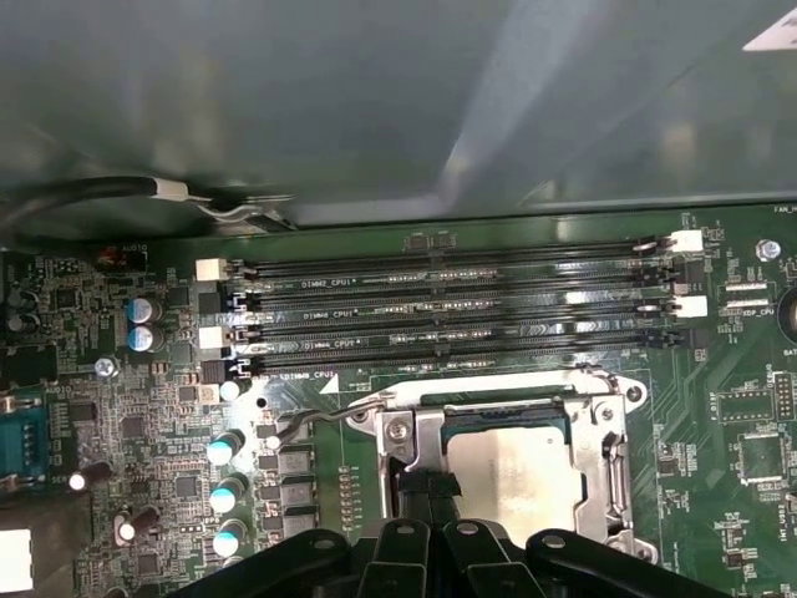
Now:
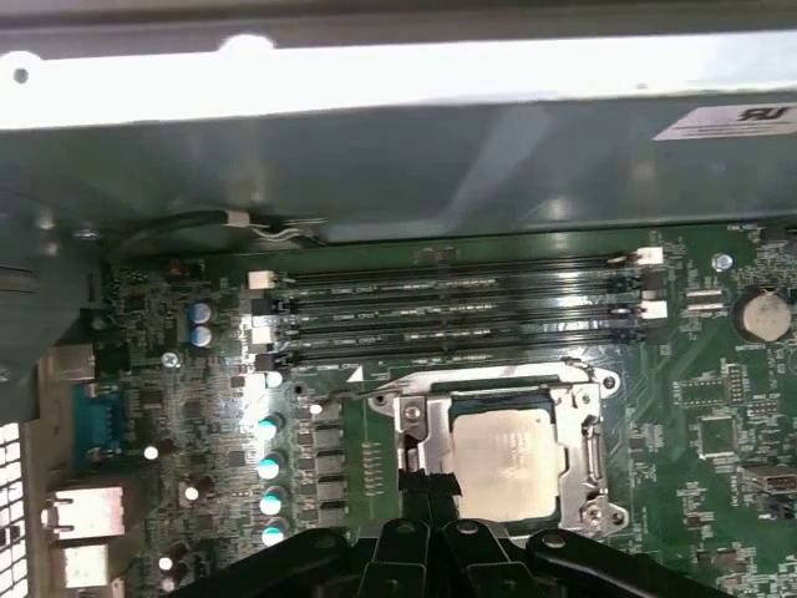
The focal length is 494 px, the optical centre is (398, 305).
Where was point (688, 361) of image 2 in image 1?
[727, 369]
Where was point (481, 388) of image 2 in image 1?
[481, 401]
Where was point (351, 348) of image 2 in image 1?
[325, 352]
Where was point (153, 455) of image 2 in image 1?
[81, 483]
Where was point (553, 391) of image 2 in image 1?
[568, 405]
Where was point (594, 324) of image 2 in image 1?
[616, 324]
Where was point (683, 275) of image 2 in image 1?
[721, 266]
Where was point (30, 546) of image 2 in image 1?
out of view
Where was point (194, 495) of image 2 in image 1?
[130, 533]
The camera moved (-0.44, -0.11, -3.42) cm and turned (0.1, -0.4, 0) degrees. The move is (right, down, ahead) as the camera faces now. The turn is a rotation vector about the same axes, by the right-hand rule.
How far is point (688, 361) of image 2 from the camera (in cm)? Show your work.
In image 1: (727, 369)
Lens distortion: small
With the camera's turn undone = (727, 369) rotated by (-0.1, 0.4, 0) degrees = (732, 370)
Disparity in x = 732 - 688 = 44 px
Pixels from centre = 732 - 398 = 334 px
Depth = (focal length * move right - pixels from centre * move ahead) / disparity = (494 * (-0.44) - 334 * (-3.42)) / 44 = (-217.36 - (-1142.28)) / 44 = 924.92 / 44 = 21.0 cm
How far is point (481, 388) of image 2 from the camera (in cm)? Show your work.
In image 1: (481, 401)
Lens distortion: small
With the camera's turn undone = (481, 401) rotated by (-0.1, 0.4, 0) degrees = (485, 402)
Disparity in y = 402 - 388 = 14 px
Pixels from centre = 402 - 305 = 97 px
Depth = (focal length * move down - pixels from centre * move ahead) / disparity = (494 * (-0.11) - 97 * (-3.42)) / 14 = (-54.34 - (-331.74)) / 14 = 277.4 / 14 = 19.8 cm
